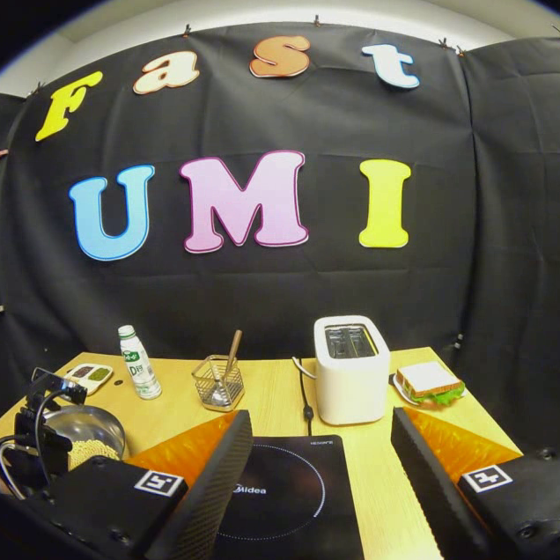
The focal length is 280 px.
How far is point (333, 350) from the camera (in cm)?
48.1
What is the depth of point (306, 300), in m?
0.858
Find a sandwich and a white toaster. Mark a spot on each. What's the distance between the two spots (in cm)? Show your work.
Sandwich: at (425, 381), depth ≈ 49.8 cm
White toaster: at (350, 350), depth ≈ 47.0 cm
Offset across the image ≈ 17.8 cm
Depth offset = 49.8 - 47.0 = 2.8 cm
Distance = sqrt(offset across the image^2 + depth offset^2) = sqrt(17.8^2 + 2.8^2) = 18.0 cm
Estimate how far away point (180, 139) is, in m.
0.670
